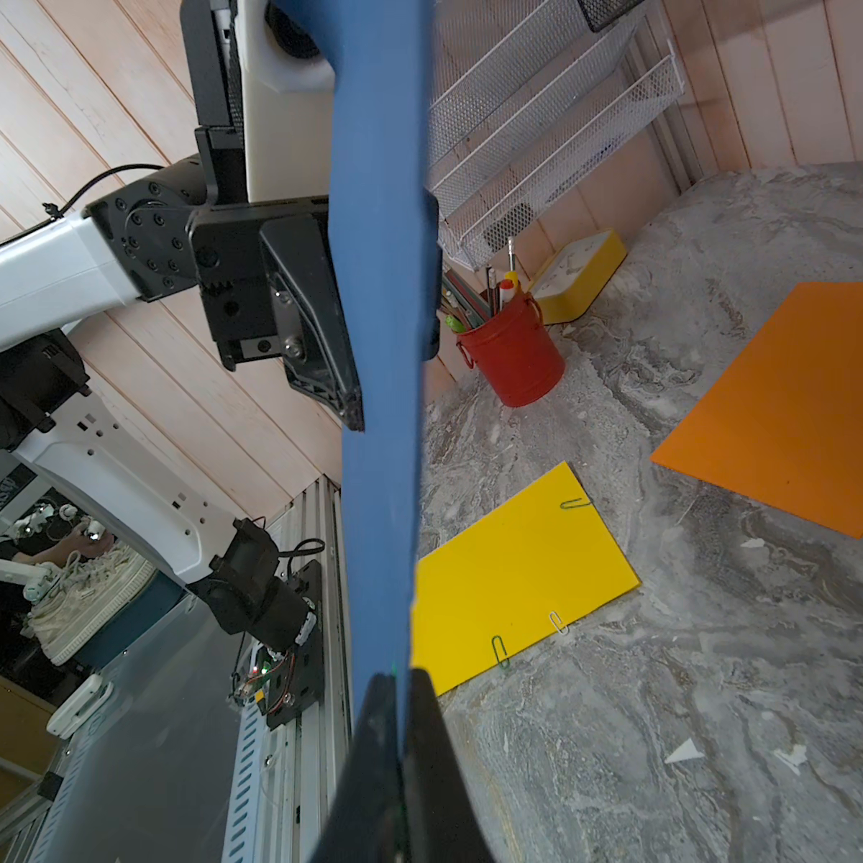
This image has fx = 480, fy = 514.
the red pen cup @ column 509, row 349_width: 3.5 in
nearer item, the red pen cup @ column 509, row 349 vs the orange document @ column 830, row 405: the orange document
